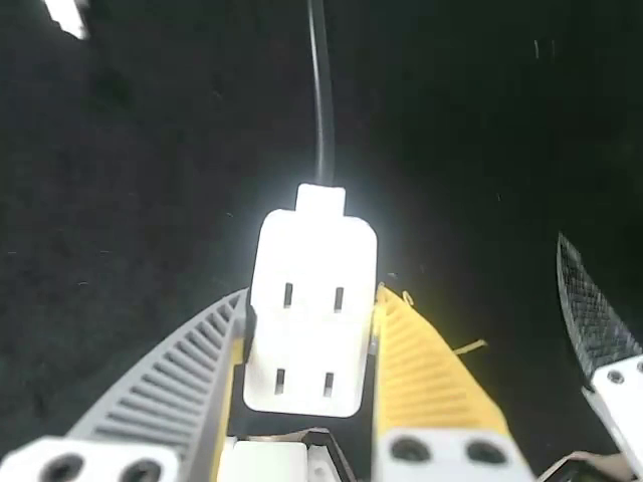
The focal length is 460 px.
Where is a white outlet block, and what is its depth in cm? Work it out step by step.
Location: (313, 281)
Opposite edges: (251, 294), (371, 307)
Size in the image = √((371 − 251)² + (307 − 294)²) = 121 px
Actual size ≈ 3.2 cm
Distance = focal length × actual size ÷ size in the image = 460 × 3.2 ÷ 121 = 12.2 cm
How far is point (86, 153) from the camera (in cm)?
23.0
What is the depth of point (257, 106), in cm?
22.8
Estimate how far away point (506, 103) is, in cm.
23.3
